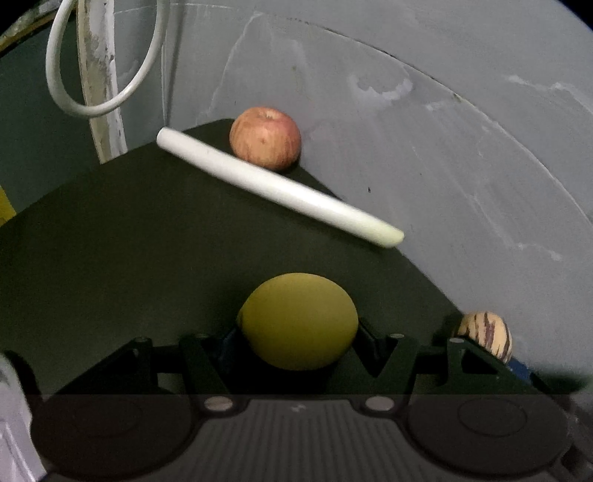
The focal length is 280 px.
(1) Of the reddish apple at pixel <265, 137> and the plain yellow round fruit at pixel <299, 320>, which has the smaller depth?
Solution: the plain yellow round fruit
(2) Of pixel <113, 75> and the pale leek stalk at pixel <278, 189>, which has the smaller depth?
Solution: the pale leek stalk at pixel <278, 189>
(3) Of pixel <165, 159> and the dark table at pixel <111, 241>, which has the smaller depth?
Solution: the dark table at pixel <111, 241>
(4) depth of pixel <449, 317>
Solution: 21 cm
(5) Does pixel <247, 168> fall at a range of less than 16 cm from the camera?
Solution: no
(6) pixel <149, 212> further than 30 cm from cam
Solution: no
